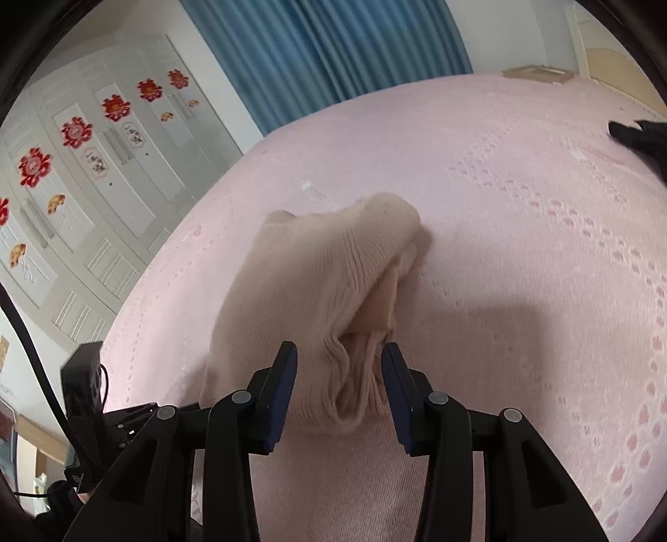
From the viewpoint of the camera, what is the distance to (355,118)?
806 mm

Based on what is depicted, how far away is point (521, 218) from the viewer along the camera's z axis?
9.56 inches

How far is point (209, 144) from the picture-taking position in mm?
1894

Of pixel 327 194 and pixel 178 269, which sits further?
pixel 178 269

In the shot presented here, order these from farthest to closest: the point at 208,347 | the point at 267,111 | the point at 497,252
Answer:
the point at 267,111 → the point at 208,347 → the point at 497,252

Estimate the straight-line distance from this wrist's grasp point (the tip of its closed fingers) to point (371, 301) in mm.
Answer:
85

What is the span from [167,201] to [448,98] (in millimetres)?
1835

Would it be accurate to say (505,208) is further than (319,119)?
No

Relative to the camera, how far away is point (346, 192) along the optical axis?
0.43m

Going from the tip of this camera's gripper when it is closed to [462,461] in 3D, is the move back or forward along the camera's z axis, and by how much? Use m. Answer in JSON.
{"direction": "back", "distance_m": 0.078}

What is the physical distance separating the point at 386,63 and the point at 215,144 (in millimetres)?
1644

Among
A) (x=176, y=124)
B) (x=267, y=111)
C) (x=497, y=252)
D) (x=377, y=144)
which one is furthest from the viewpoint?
(x=267, y=111)

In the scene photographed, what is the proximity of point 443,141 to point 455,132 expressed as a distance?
0.06m

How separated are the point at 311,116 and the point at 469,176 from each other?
4.145 feet

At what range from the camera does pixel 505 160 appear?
12.70 inches

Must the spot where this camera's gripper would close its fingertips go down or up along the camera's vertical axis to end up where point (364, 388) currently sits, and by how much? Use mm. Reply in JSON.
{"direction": "down", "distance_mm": 42}

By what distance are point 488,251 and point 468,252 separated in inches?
0.87

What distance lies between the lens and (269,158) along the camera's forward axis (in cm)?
87.9

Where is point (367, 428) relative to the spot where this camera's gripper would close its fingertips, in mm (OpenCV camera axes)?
(21, 74, 44)

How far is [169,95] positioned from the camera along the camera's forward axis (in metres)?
1.40

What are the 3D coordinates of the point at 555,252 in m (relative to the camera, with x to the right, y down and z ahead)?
(0.226, -0.032, 0.197)

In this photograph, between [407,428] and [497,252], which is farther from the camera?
[497,252]

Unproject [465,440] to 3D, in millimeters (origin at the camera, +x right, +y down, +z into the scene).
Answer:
(37, 46, 59)

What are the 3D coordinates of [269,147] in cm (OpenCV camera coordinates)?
(-31.8, -62.8, 105.3)

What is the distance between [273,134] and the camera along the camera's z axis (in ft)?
4.38

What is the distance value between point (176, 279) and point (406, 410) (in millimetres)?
621

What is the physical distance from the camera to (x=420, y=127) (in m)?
0.53
